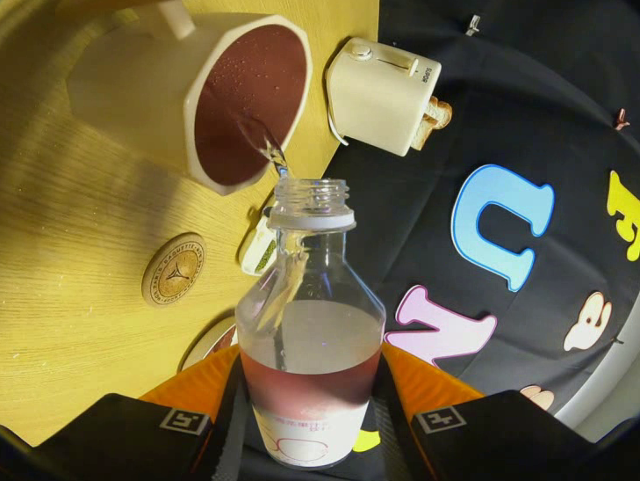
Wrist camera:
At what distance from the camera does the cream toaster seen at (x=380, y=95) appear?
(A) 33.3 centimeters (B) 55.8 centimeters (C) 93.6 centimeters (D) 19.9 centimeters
(A)
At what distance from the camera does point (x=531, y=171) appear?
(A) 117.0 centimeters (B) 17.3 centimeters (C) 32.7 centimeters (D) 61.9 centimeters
(D)
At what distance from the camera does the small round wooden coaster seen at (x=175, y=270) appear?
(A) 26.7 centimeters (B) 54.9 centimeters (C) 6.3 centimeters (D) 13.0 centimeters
(A)
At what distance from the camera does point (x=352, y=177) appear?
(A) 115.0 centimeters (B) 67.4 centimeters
(B)
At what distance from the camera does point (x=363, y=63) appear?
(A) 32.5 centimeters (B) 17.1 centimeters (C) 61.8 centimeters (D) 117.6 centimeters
(A)
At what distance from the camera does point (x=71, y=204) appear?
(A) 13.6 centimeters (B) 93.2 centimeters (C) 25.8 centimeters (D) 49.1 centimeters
(A)
